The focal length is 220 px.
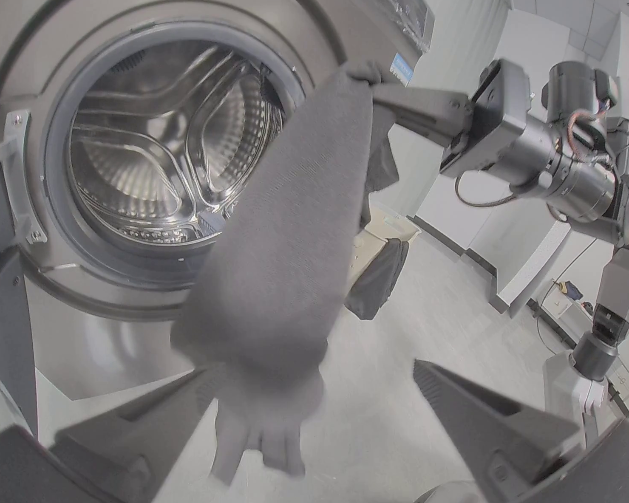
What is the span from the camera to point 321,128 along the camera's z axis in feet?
0.43

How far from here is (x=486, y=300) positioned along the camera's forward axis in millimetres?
1502

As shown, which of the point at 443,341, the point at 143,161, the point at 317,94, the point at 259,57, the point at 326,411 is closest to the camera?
the point at 317,94

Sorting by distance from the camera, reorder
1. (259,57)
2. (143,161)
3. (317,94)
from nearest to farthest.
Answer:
(317,94) → (259,57) → (143,161)

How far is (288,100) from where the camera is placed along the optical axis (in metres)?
0.23

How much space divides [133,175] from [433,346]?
1.19m

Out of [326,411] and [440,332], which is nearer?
[326,411]

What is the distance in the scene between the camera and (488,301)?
1484 mm

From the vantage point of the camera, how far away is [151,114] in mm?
334

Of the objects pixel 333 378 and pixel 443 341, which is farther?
pixel 443 341

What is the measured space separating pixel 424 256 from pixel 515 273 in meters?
0.75

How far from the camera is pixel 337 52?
21.5 cm

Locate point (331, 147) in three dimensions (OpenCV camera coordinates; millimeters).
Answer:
(11, -68, 134)

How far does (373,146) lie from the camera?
0.470 feet

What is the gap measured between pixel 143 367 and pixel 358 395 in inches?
21.87

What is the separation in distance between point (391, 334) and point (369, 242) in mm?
436

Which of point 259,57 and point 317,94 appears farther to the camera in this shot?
point 259,57

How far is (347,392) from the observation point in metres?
0.56

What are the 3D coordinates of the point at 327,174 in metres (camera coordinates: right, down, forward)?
(0.009, -0.049, 0.137)

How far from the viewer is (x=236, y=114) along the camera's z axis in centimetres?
46.3

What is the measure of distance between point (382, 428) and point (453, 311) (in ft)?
3.03

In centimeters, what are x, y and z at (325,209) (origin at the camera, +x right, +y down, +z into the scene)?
(0.7, -2.6, 13.6)

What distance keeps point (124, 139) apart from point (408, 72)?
557mm
